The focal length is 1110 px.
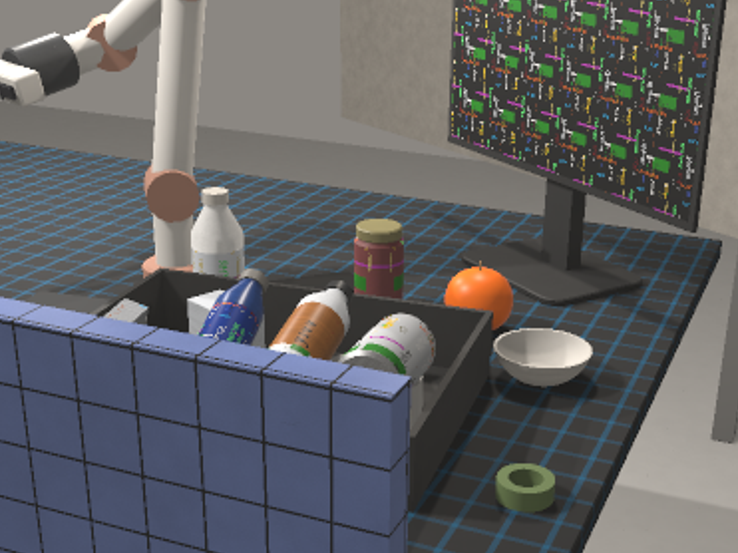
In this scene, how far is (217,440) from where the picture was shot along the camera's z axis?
1.537ft

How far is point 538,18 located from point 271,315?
0.537 meters

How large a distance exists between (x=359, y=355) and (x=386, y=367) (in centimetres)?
2.7

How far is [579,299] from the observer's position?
142.3cm

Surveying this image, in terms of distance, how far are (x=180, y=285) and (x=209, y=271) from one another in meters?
0.039

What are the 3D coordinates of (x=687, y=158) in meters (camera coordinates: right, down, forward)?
(0.367, -0.137, 1.269)

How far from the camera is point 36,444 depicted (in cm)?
51.4

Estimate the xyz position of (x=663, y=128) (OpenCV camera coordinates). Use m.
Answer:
(0.345, -0.174, 1.294)

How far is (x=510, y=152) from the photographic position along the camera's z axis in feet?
5.112

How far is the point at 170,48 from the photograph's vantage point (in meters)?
1.346

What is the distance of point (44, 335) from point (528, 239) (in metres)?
1.209

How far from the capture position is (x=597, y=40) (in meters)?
1.367

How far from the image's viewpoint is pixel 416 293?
1453 mm

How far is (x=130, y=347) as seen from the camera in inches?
18.56

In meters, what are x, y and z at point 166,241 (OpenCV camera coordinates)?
(-0.256, -0.043, 1.423)

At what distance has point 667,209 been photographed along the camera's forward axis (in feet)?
4.296
